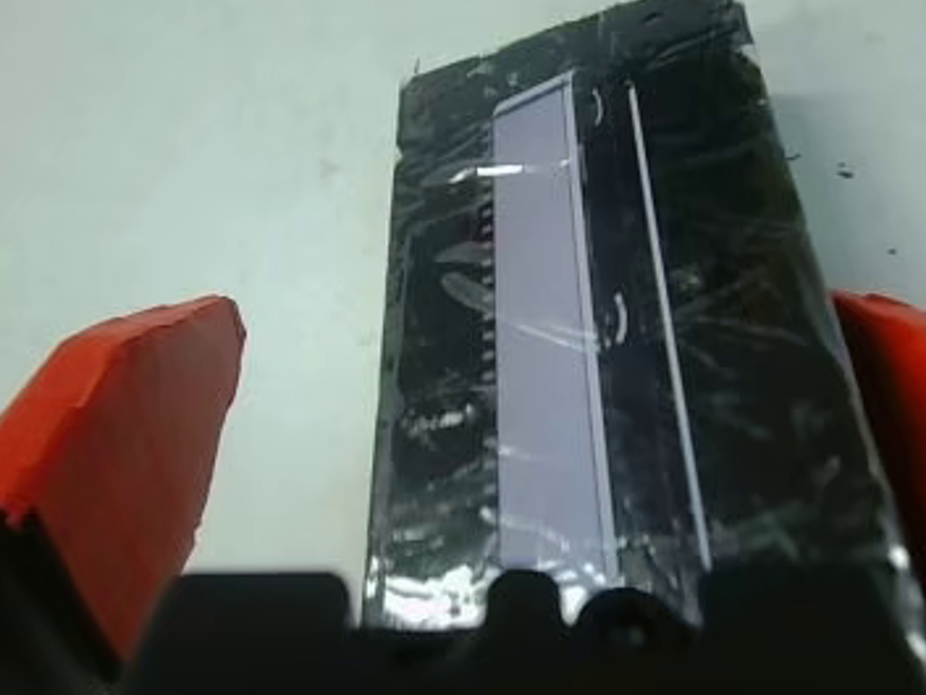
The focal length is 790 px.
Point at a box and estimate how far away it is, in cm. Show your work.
Pixel: (612, 355)
Opposite edges: (379, 391), (816, 260)
Span in the image = √((816 − 379)² + (391 − 260)²) = 456 px
Physical span ≈ 5.5 cm
Distance = focal length × physical span ÷ span in the image = 790 × 5.5 ÷ 456 = 9.5 cm
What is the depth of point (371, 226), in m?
0.149
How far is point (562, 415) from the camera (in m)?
0.091
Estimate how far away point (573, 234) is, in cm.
10.2
